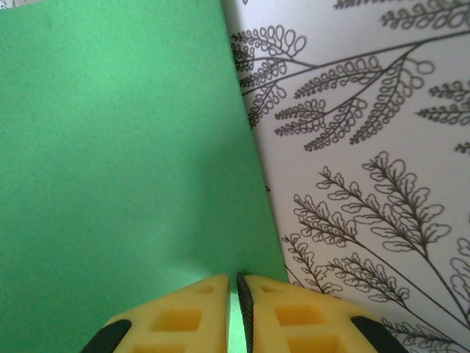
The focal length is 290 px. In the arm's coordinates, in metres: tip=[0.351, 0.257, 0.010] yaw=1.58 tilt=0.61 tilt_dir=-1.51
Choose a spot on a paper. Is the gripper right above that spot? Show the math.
Paper: at (356, 86)
Going straight down, the gripper lands at: (240, 285)
Gap right in the picture ≈ 0.026 m
Gap up in the picture ≈ 0.066 m
Picture right, in the arm's axes = (cos(yaw), sin(yaw)) = (cos(1.58), sin(1.58)) = (-0.009, 1.000)
Picture up, in the arm's axes = (-sin(yaw), cos(yaw)) = (-1.000, -0.009)
Move = gap right × picture right + gap up × picture up = 0.026 × (-0.009, 1.000) + 0.066 × (-1.000, -0.009) = (-0.066, 0.025) m
Target = tip + move = (0.351, 0.257) + (-0.066, 0.025) = (0.285, 0.282) m
Length of the move = √((-0.066)² + 0.025²) = 0.071 m
Lined up (within 0.02 m)? 0.071 ≥ 0.02, so no
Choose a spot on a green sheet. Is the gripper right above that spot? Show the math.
Green sheet: at (134, 198)
Going straight down, the gripper lands at: (240, 285)
Gap right in the picture ≈ -0.030 m
Gap up in the picture ≈ 0.030 m
Picture right, in the arm's axes = (cos(yaw), sin(yaw)) = (cos(1.58), sin(1.58)) = (-0.009, 1.000)
Picture up, in the arm's axes = (-sin(yaw), cos(yaw)) = (-1.000, -0.009)
Move = gap right × picture right + gap up × picture up = -0.030 × (-0.009, 1.000) + 0.030 × (-1.000, -0.009) = (-0.030, -0.030) m
Target = tip + move = (0.351, 0.257) + (-0.030, -0.030) = (0.321, 0.227) m
Length of the move = √((-0.030)² + (-0.030)²) = 0.042 m
Lined up (within 0.02 m)? 0.042 ≥ 0.02, so no
